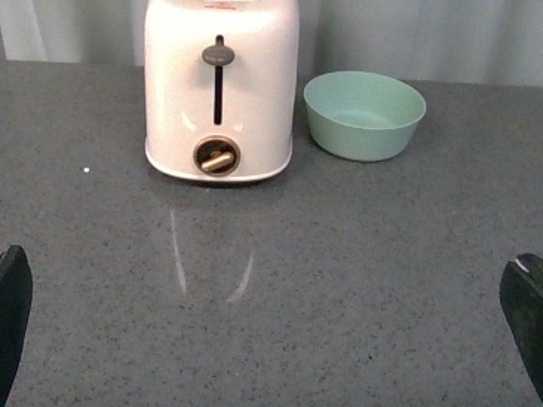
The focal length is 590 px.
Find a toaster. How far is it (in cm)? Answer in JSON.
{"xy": [220, 52], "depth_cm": 43.6}
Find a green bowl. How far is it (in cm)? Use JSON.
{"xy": [365, 115], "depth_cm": 64.8}
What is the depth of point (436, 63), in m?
0.741
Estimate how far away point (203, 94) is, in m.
0.476
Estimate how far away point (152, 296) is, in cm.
42.3
